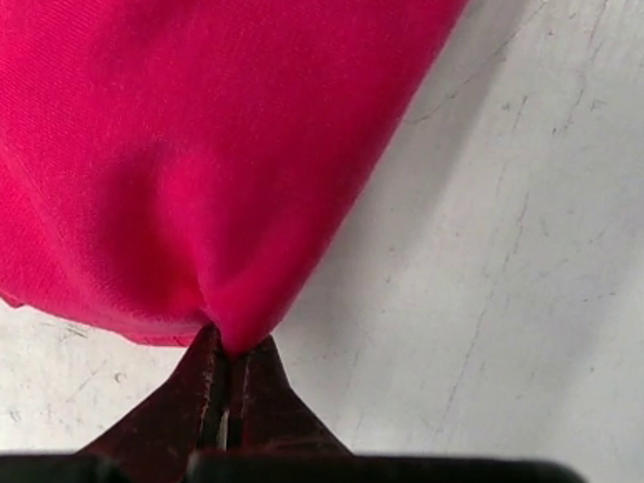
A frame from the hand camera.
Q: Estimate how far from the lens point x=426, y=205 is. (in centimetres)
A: about 15.6 centimetres
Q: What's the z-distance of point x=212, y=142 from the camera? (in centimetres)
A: about 13.2 centimetres
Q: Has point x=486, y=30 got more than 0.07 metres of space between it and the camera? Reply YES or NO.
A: YES
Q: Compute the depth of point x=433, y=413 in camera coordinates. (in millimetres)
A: about 185 millimetres
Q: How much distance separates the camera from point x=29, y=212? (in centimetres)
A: about 14.7 centimetres
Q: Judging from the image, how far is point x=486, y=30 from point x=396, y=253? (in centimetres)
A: about 5.5 centimetres
